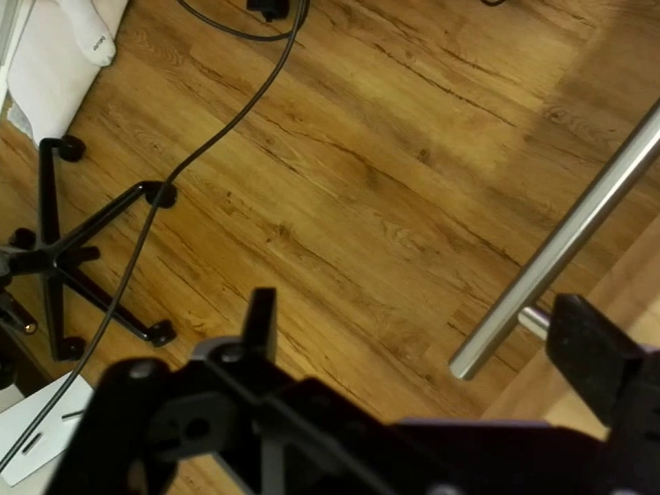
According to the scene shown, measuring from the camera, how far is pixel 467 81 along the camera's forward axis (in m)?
0.96

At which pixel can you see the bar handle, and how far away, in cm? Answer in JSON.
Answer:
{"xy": [598, 199], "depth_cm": 17.2}

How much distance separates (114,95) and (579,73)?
45.81 inches

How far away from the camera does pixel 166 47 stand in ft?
4.26

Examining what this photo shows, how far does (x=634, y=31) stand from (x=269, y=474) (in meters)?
0.98

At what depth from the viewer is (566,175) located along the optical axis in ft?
2.95

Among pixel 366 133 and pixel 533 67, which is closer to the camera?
pixel 533 67

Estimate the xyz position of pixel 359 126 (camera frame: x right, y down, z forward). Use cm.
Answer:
(6.3, -25.8, 107.1)

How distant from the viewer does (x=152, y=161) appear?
135.8 centimetres

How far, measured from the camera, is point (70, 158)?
1.49 m

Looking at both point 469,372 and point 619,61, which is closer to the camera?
point 469,372

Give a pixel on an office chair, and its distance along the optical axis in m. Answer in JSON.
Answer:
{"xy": [40, 260], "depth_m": 1.364}

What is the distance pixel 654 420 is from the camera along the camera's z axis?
9.0 cm

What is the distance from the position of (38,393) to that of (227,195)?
90.8cm

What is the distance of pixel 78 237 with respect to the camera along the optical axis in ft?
4.43

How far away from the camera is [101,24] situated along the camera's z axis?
136.9 centimetres

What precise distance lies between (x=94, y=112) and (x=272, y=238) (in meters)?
0.69

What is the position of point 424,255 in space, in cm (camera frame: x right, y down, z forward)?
(19.4, 1.6, 103.5)

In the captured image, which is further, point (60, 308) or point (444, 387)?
point (60, 308)
